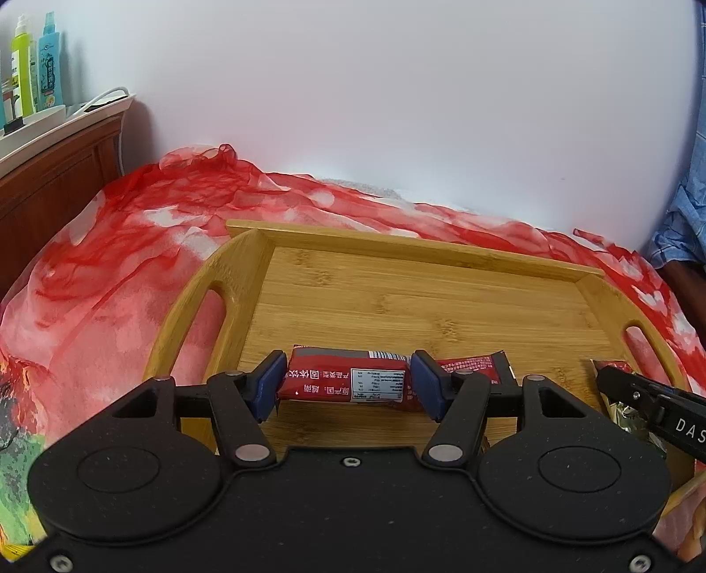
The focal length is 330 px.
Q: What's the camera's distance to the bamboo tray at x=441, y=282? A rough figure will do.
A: 256 millimetres
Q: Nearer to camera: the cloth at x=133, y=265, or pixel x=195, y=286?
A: pixel x=195, y=286
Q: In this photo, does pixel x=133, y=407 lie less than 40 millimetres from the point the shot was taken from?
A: no
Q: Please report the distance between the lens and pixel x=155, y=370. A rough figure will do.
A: 129 millimetres
